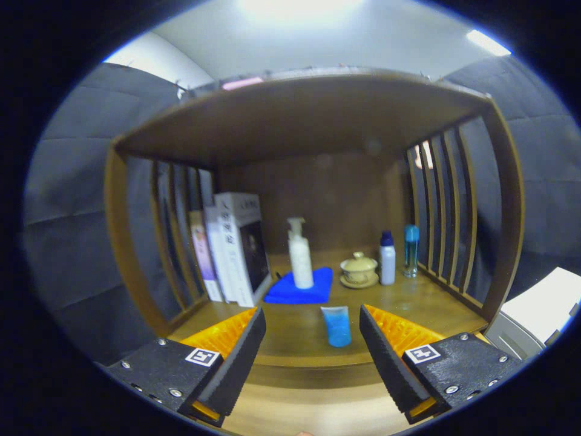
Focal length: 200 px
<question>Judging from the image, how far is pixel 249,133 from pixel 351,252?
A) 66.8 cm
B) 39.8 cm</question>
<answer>B) 39.8 cm</answer>
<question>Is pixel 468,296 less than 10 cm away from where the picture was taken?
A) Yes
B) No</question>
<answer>B) No</answer>
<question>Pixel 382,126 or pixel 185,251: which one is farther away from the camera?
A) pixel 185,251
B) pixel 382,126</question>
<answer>A) pixel 185,251</answer>
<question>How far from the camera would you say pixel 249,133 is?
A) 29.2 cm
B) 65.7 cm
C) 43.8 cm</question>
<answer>A) 29.2 cm</answer>
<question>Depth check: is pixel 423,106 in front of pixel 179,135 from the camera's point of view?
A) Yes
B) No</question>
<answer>A) Yes</answer>
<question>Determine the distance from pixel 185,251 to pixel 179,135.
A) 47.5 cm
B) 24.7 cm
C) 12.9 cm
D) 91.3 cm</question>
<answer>B) 24.7 cm</answer>
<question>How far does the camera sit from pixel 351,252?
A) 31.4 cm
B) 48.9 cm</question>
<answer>B) 48.9 cm</answer>
